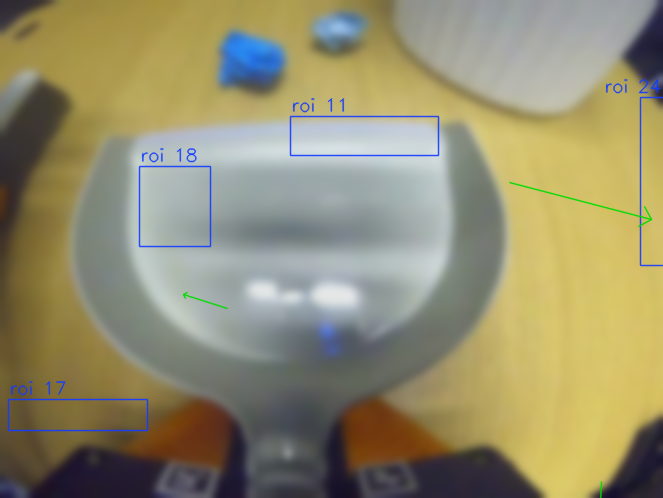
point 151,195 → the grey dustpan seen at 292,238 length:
3 inches
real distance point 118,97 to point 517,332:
13 inches
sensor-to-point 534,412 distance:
6 inches
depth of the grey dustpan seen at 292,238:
6 inches
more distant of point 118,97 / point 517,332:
point 118,97
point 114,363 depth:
6 inches
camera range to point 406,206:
7 inches
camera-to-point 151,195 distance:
7 inches
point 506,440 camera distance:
5 inches
